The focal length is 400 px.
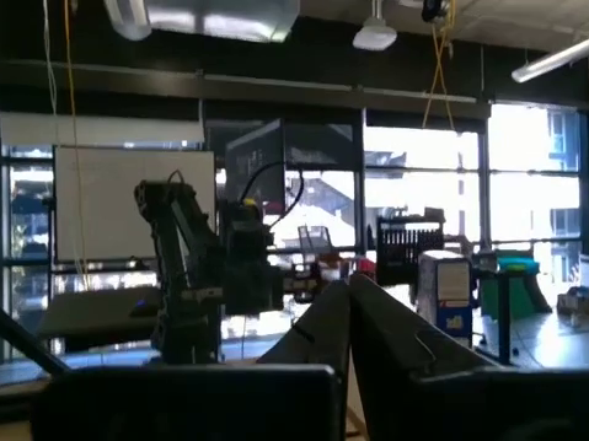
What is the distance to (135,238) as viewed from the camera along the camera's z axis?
351.2cm

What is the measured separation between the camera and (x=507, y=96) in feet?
14.878

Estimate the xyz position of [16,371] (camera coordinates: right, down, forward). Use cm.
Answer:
(-210.8, 114.9, 308.6)

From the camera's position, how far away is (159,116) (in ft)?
12.227

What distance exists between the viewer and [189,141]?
3.780m

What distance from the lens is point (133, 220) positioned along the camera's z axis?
3518mm

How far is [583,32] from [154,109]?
4.632 m

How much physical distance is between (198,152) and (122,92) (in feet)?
2.895

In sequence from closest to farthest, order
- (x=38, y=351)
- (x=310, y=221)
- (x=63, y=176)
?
1. (x=38, y=351)
2. (x=63, y=176)
3. (x=310, y=221)

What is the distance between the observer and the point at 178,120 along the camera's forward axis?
12.350 ft

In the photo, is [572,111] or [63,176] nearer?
[63,176]

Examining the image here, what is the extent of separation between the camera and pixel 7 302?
3.410 m

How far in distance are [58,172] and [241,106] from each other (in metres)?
1.720

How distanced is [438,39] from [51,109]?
392.3 cm

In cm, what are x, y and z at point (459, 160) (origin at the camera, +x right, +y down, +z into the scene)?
(188.3, -68.8, 445.9)

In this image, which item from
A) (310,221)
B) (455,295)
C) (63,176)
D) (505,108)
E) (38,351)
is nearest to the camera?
(455,295)

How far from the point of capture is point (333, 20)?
4105mm

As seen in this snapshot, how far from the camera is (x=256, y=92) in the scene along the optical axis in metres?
3.914

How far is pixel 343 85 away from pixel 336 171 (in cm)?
89.4

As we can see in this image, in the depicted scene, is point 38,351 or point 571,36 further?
point 571,36

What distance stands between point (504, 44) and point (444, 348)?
17.932 ft

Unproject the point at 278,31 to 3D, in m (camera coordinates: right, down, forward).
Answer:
(-0.129, -1.562, 3.287)

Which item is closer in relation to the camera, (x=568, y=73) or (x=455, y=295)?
(x=455, y=295)
